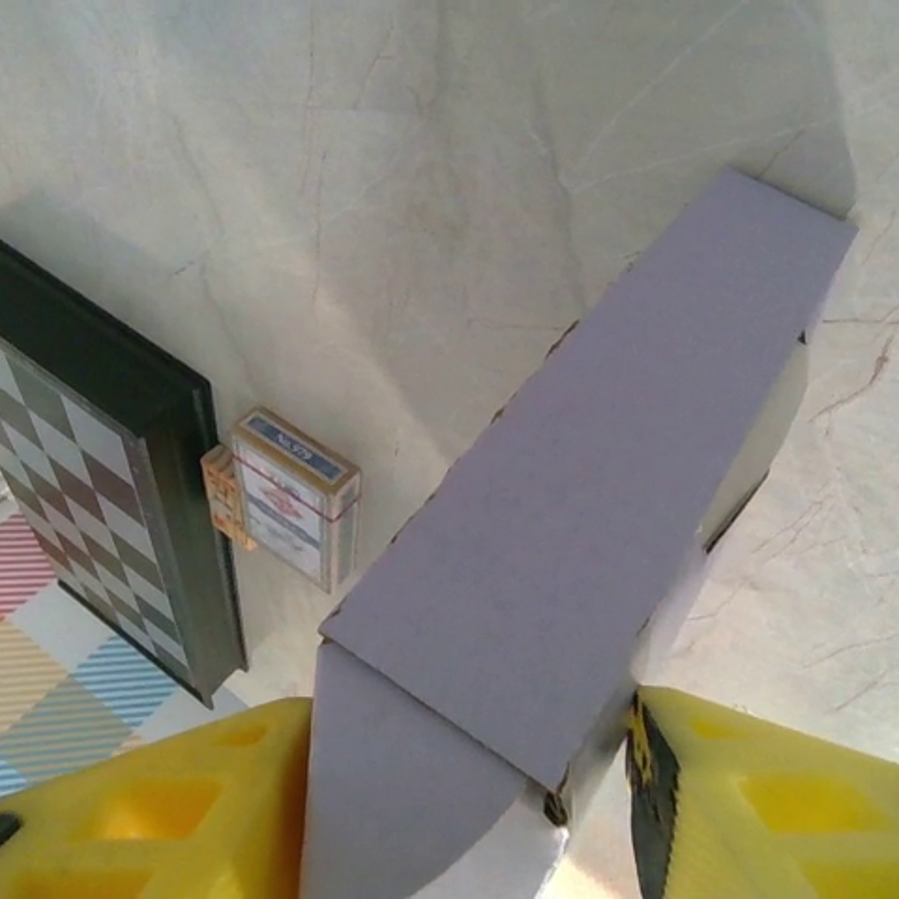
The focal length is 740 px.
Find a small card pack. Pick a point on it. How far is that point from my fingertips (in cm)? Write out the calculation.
Where the fingertips would meet: pixel (475, 729), depth ≈ 9.3 cm
Small card pack: pixel (289, 495), depth ≈ 32.6 cm
Ahead = object depth - fingertip depth = 32.6 - 9.3 = 23.3 cm
Right of the fingertips ≈ -7.8 cm
Down from the fingertips ≈ -1.6 cm
Total distance = √(ahead² + right² + down²) = √(23.3² + (-7.8)² + (-1.6)²) = 24.6 cm
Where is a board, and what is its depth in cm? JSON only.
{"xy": [60, 450], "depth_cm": 39.8}
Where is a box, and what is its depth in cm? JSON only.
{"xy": [602, 469], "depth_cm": 10.0}
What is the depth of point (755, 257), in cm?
13.7
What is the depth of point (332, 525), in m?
0.32
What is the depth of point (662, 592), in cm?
8.9
